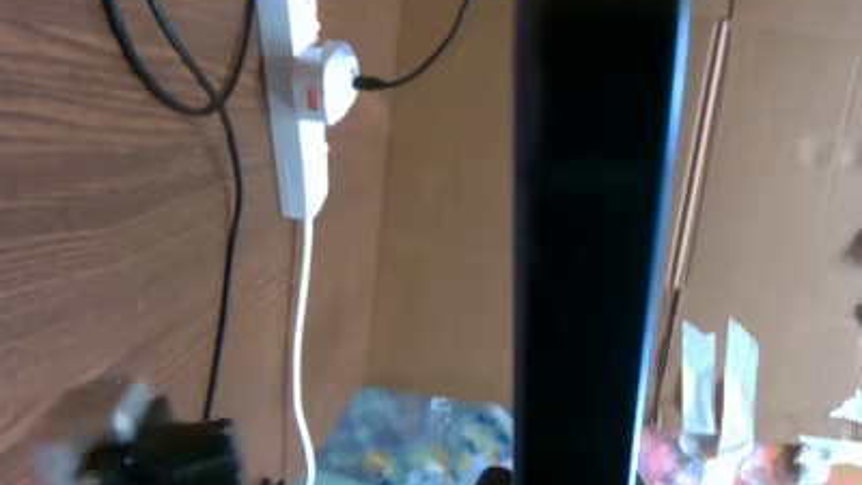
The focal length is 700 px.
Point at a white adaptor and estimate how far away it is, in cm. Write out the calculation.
Location: (311, 72)
Opposite edges: (268, 95), (351, 85)
Apparent span = √((351 - 268)² + (95 - 85)²) = 84 px
True span ≈ 6.1 cm
Depth = focal length · true span / apparent span = 700 · 6.1 / 84 = 50.8 cm
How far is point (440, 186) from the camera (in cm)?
99.6
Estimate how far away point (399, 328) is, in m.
1.038
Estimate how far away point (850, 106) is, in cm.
97.0
